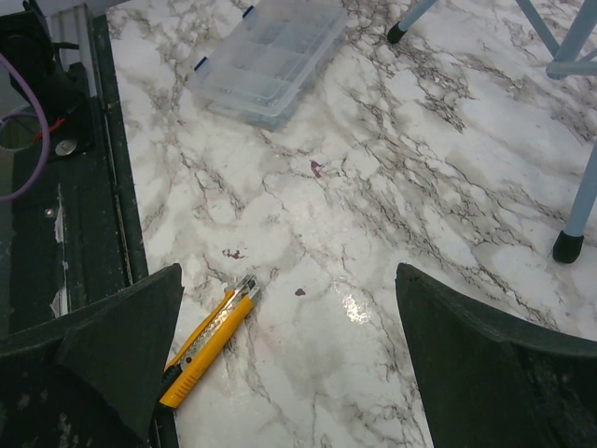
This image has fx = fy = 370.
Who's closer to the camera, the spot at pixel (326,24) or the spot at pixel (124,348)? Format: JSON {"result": "spot at pixel (124,348)"}
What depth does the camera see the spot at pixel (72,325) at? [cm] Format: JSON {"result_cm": 9}
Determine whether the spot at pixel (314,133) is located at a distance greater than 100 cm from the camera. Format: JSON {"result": false}
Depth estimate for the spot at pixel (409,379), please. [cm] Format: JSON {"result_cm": 30}
